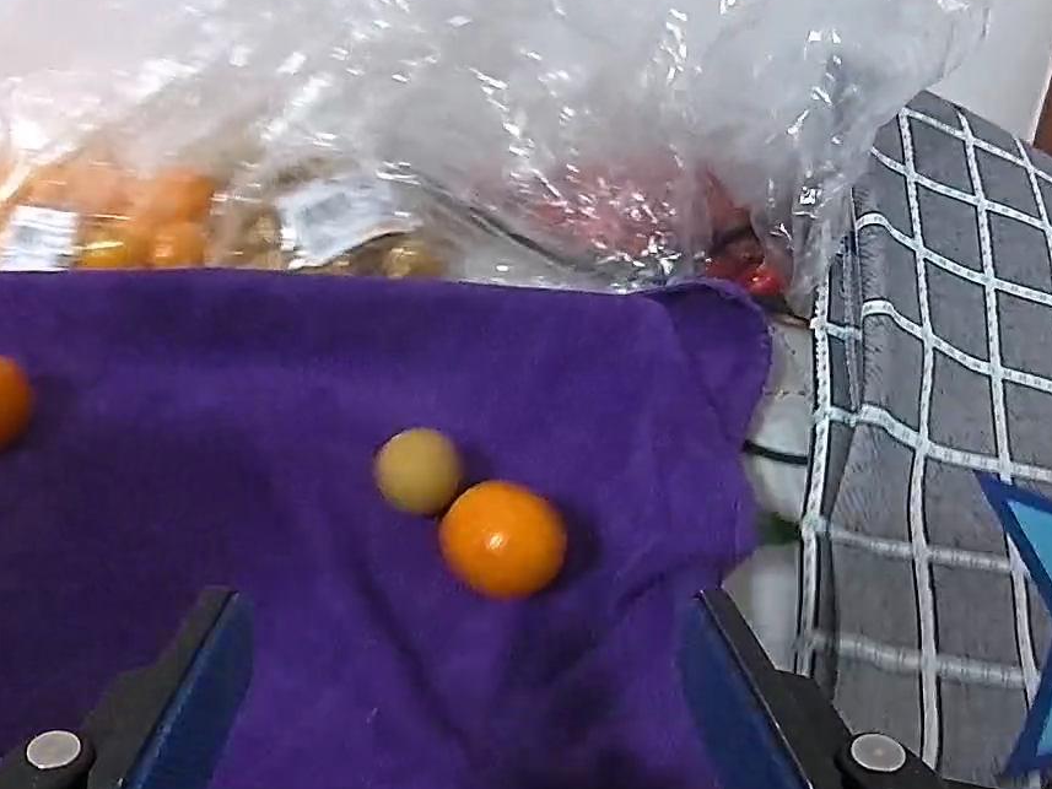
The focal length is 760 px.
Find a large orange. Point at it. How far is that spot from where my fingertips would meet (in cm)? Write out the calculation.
Where the fingertips would meet: at (471, 612), depth: about 12.9 cm
Large orange: at (501, 535), depth: about 20.8 cm
Ahead = object depth - fingertip depth = 20.8 - 12.9 = 7.9 cm
Right of the fingertips: about 0.9 cm
Down from the fingertips: about 0.0 cm
Total distance = sqrt(ahead^2 + right^2 + down^2) = sqrt(7.9^2 + 0.9^2 + 0.0^2) = 8.0 cm
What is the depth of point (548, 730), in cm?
18.5
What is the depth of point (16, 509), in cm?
24.0
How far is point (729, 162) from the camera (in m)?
0.27
